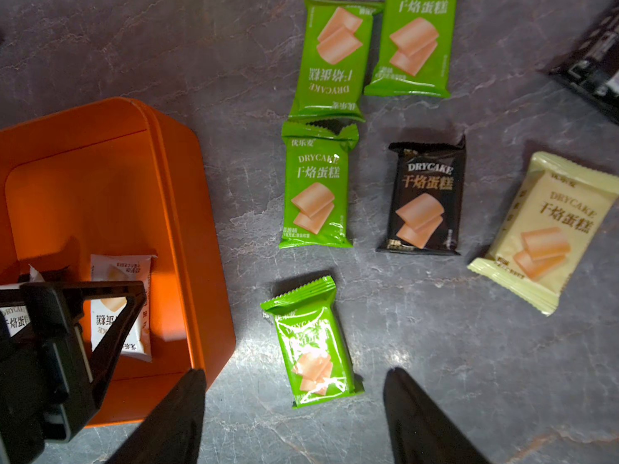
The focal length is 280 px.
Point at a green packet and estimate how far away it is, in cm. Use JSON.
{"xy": [339, 21], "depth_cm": 18.4}
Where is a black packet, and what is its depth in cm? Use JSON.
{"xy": [431, 167], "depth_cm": 17.7}
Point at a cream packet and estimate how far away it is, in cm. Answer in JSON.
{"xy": [567, 195], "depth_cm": 17.0}
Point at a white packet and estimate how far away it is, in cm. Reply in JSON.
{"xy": [125, 268], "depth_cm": 22.4}
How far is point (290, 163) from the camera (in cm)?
19.5
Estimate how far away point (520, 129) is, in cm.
18.5
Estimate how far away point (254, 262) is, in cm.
21.8
